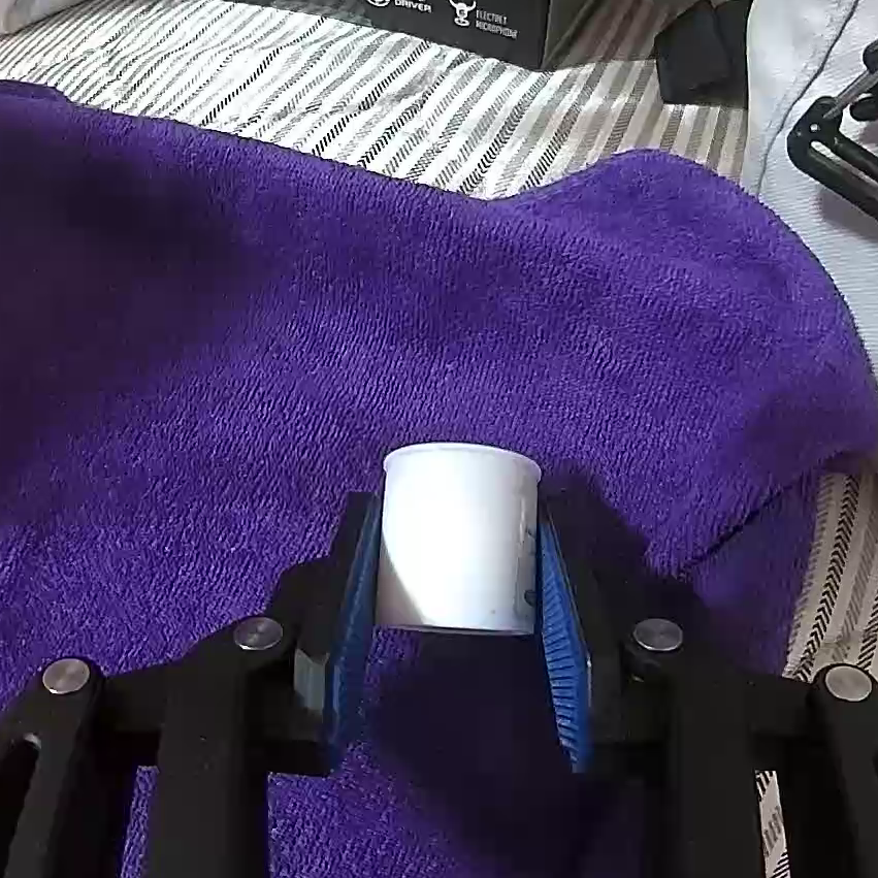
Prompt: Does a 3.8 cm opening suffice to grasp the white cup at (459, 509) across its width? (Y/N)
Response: Y

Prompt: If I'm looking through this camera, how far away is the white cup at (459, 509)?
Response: about 4.0 in

